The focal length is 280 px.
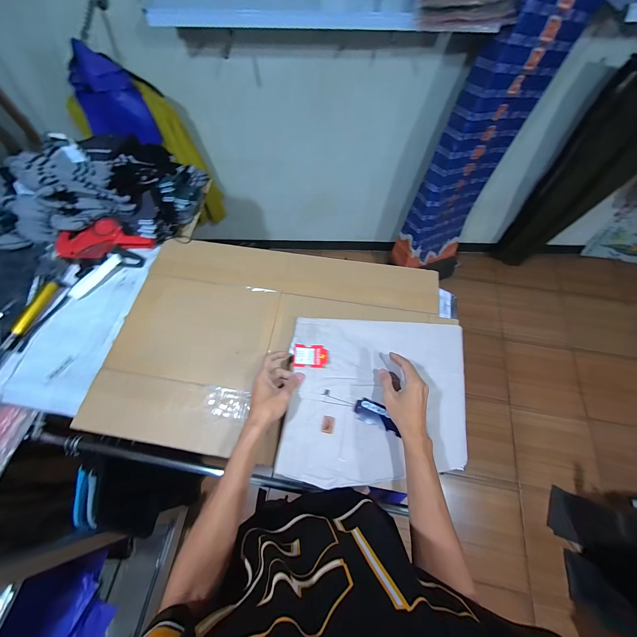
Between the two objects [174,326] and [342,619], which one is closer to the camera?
[342,619]

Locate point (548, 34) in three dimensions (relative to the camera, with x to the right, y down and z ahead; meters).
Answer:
(0.789, -0.976, 0.961)

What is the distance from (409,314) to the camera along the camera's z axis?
68.0 centimetres

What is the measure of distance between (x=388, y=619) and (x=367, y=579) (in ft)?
0.115

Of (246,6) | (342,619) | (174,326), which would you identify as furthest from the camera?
(246,6)

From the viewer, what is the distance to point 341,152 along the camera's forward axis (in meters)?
1.585

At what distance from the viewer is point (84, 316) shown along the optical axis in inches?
27.17

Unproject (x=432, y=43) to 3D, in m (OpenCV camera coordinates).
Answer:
(0.455, -1.103, 1.121)

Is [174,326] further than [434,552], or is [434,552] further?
[174,326]

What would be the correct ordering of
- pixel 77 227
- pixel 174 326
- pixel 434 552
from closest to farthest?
1. pixel 434 552
2. pixel 174 326
3. pixel 77 227

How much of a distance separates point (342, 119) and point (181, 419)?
157.1cm

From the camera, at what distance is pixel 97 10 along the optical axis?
1101mm

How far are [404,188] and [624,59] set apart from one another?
0.924 m

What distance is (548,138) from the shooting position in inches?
54.65

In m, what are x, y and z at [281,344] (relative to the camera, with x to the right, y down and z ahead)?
(-0.086, 0.061, 0.651)

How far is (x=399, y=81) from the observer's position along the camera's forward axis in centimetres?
126.4

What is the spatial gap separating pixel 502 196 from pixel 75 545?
7.777 feet

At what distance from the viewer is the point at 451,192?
1352mm

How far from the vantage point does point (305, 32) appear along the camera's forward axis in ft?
3.790

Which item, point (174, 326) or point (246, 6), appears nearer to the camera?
point (174, 326)

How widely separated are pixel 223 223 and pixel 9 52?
1158 mm

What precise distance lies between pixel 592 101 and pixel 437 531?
5.774 ft

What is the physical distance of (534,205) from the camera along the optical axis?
153.7 centimetres
